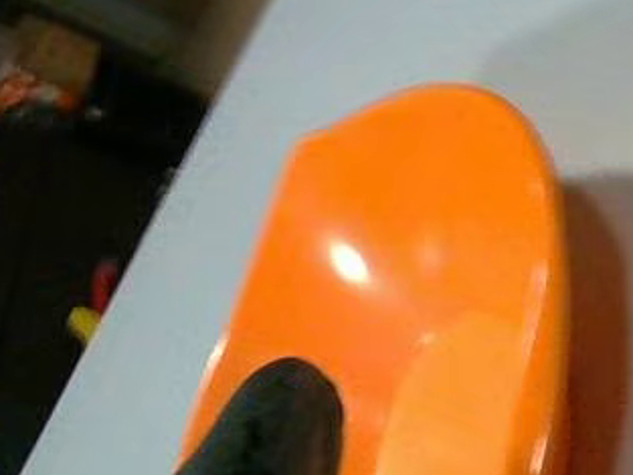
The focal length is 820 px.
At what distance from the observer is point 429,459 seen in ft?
0.838

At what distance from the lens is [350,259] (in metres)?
0.296

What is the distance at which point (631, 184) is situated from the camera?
22.2 centimetres

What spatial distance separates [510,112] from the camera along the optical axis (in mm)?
192

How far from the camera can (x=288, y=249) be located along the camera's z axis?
304 millimetres

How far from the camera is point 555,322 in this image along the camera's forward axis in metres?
0.152
